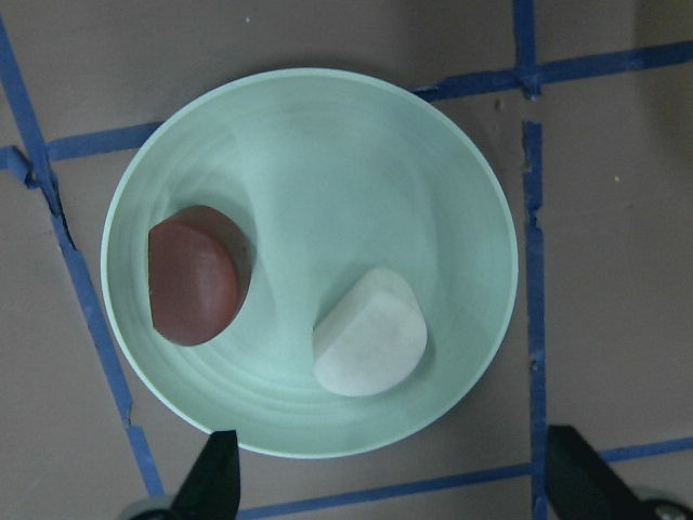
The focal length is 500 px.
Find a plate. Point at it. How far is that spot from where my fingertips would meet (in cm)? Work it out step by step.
Where the fingertips would meet: at (388, 442), depth: about 16.0 cm
Plate: at (344, 178), depth: about 24.6 cm
Ahead = object depth - fingertip depth = 24.6 - 16.0 = 8.6 cm
Right of the fingertips: about -1.5 cm
Down from the fingertips: about -9.8 cm
Straight-line distance = sqrt(ahead^2 + right^2 + down^2) = sqrt(8.6^2 + (-1.5)^2 + (-9.8)^2) = 13.1 cm
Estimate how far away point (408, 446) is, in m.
0.31
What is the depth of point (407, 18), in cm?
22.7
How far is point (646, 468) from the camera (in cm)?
32.4
